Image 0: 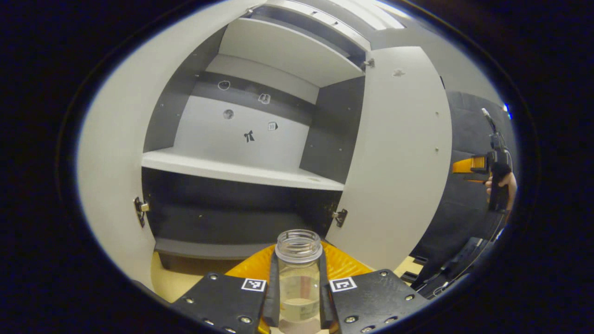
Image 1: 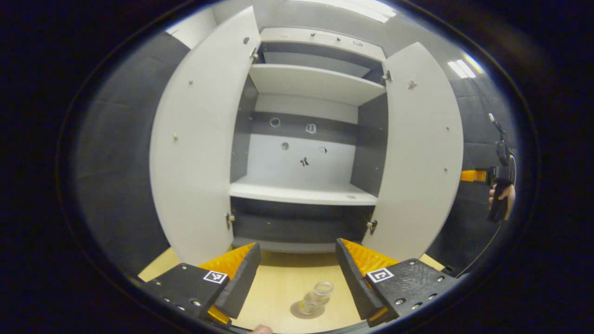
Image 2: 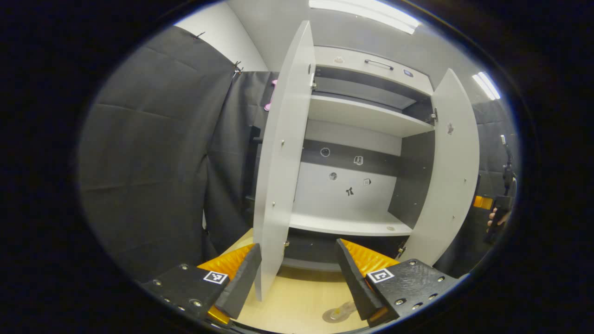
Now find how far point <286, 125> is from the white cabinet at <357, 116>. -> 44.9 centimeters.
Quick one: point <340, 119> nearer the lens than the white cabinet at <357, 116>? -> No.
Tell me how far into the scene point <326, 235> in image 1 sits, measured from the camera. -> 54.1 centimeters.
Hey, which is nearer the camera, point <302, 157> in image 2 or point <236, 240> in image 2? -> Point <302, 157> in image 2.
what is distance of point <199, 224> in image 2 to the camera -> 86.3 centimeters.
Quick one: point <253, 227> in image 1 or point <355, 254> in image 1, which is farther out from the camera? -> Point <253, 227> in image 1.
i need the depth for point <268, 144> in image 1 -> 68.3 centimeters.
